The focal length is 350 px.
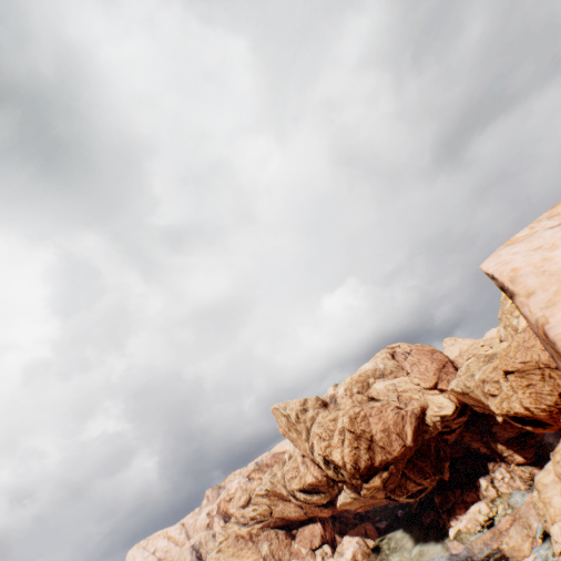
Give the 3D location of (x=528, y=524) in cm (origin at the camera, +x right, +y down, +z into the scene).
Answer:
(4534, 4463, 6322)

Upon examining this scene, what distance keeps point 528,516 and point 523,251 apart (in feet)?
270

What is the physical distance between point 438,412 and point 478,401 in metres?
8.82

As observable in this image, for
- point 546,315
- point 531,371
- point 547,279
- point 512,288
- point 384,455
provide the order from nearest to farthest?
1. point 546,315
2. point 547,279
3. point 512,288
4. point 531,371
5. point 384,455

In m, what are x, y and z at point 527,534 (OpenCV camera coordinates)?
(42.95, 44.19, 60.10)

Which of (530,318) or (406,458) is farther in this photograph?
(406,458)

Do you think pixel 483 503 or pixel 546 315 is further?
pixel 483 503

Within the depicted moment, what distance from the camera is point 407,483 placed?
77.4 m

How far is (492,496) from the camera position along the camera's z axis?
256 feet

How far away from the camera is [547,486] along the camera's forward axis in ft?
164

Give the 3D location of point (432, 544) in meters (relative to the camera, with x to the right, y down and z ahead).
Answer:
(34.51, 59.48, 77.74)

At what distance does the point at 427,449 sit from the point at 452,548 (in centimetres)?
1862

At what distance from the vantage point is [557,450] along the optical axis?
51.0m

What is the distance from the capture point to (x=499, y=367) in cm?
5830

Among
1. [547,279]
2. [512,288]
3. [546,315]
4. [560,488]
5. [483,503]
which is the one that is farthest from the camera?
[483,503]

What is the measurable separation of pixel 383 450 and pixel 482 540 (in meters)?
25.1

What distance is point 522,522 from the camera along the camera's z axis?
214 ft

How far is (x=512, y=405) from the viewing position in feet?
187

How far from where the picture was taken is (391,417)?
244ft

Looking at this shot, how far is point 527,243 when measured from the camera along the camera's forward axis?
11887 millimetres

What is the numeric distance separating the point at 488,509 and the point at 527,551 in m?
22.0

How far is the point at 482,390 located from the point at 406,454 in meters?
19.9

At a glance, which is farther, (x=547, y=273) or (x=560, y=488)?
(x=560, y=488)
